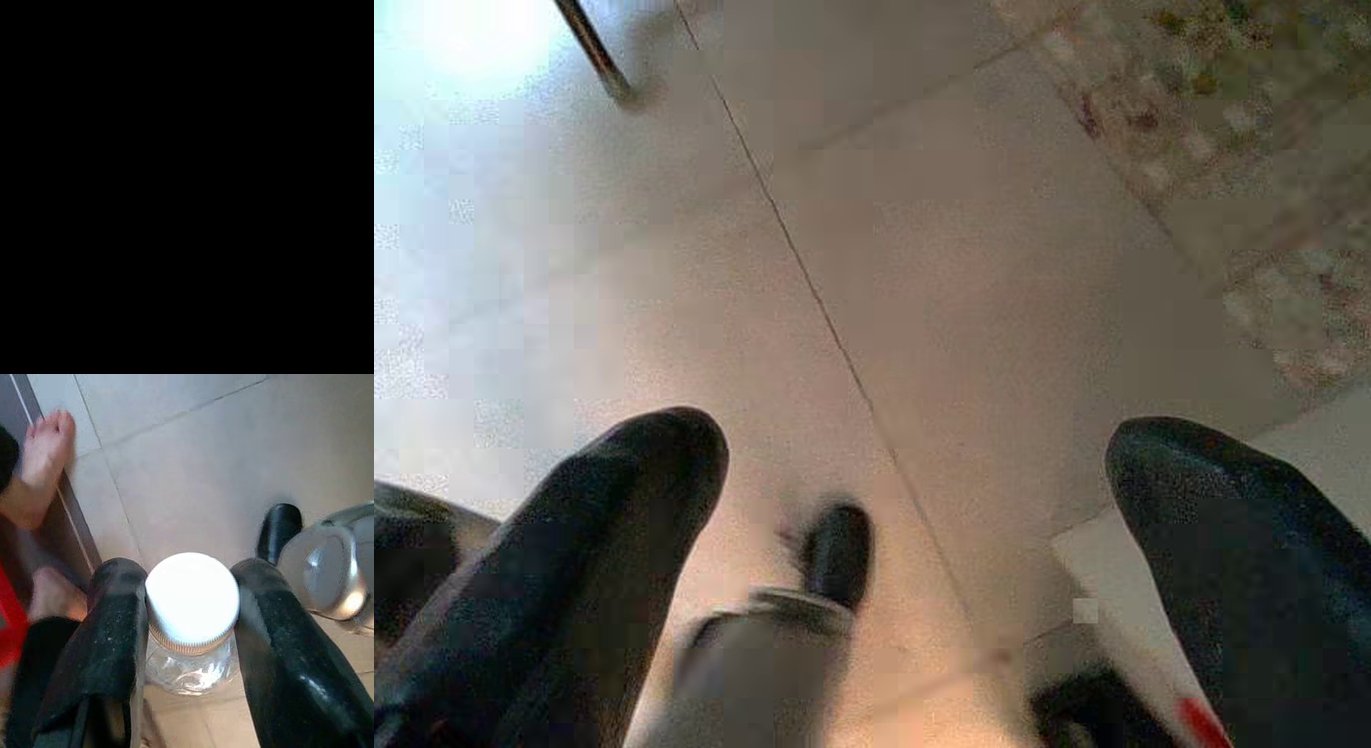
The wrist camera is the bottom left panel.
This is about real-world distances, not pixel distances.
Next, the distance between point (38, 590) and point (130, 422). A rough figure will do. 37cm.
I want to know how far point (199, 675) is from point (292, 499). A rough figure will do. 56cm.
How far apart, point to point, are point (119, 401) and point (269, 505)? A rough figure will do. 35cm.
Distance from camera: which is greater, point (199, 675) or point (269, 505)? Point (269, 505).
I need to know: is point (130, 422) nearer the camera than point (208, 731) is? Yes.
